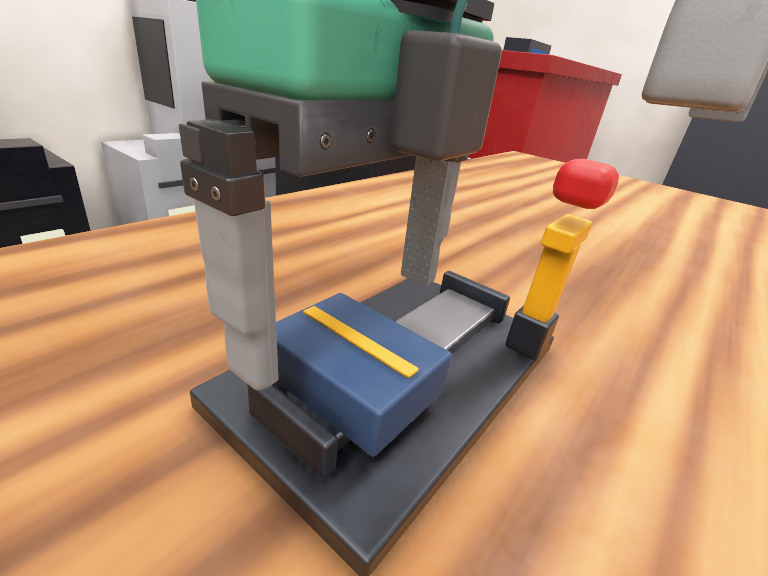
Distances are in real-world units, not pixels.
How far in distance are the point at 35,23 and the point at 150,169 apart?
496 mm

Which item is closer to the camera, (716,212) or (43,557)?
(43,557)

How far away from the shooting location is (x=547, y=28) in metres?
2.603

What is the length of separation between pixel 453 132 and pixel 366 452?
0.419ft

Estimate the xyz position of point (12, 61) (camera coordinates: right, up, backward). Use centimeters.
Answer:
(-110.2, 67.2, -120.3)

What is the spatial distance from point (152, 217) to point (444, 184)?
57.92 inches

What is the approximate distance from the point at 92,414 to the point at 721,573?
0.944 feet

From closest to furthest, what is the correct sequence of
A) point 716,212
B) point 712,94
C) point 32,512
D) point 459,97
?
1. point 712,94
2. point 459,97
3. point 32,512
4. point 716,212

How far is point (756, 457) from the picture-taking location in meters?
0.223

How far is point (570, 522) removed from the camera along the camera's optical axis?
0.178m

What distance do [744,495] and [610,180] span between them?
169mm

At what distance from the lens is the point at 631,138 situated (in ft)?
8.227

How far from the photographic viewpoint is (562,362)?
279 millimetres

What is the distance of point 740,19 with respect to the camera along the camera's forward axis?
0.083 m

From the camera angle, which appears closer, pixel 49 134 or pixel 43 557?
pixel 43 557

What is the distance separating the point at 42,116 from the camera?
51.28 inches

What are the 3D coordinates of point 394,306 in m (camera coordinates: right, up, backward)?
(0.008, -0.013, -0.293)

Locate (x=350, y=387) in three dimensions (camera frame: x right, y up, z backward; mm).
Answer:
(-14, -41, -165)

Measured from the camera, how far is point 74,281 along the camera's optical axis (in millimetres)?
297

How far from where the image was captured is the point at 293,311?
0.296 metres

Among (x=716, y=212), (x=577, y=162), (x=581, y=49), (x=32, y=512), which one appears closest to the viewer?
(x=32, y=512)

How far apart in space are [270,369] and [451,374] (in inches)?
4.58

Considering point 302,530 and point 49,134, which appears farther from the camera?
point 49,134
